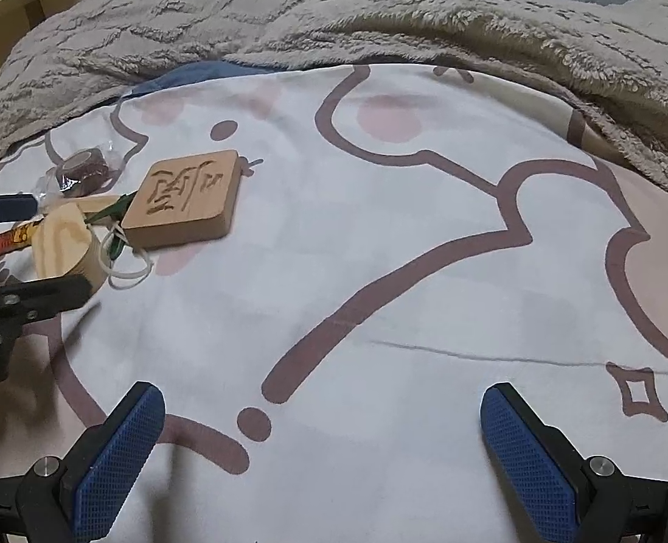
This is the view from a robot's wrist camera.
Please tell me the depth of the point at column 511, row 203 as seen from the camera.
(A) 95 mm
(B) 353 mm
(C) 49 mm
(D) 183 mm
(D) 183 mm
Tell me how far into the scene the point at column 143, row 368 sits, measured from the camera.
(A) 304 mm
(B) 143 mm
(B) 143 mm
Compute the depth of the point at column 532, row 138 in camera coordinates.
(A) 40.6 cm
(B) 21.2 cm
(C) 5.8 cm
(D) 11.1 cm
(B) 21.2 cm
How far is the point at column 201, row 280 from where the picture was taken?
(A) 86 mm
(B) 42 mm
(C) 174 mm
(C) 174 mm
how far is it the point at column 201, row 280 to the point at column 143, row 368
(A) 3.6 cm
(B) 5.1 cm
(B) 5.1 cm
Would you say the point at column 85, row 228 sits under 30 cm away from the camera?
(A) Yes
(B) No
(A) Yes
